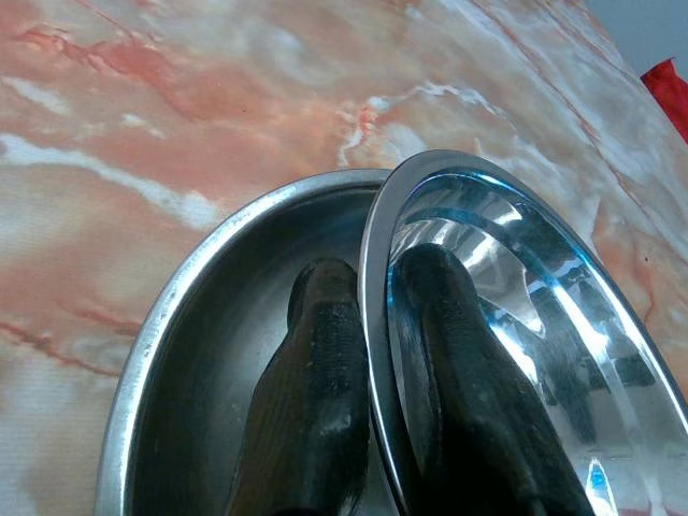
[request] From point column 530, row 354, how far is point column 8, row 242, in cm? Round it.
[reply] 18cm
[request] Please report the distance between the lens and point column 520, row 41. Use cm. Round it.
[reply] 41cm
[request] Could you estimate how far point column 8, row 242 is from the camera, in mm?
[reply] 125mm
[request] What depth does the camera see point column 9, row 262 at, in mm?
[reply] 122mm
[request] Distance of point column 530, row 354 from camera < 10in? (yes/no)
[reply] yes
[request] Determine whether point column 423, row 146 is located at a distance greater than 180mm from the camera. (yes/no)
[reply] yes
